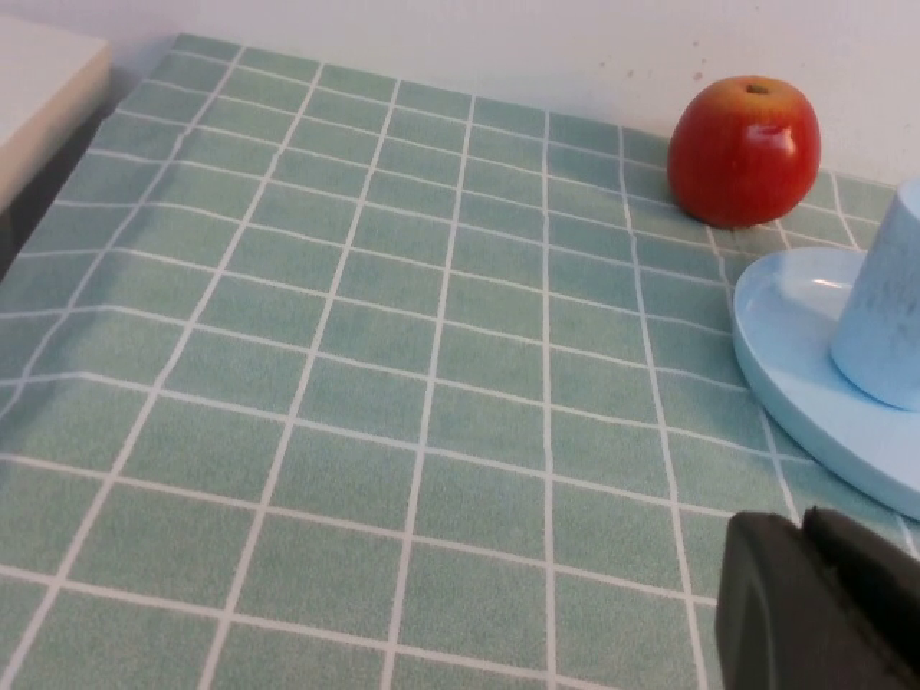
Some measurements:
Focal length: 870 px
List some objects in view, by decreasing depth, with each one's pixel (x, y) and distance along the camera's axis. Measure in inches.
red apple: [745, 150]; 18.4 in
light blue plate: [788, 305]; 17.5 in
light blue cup: [876, 341]; 15.3 in

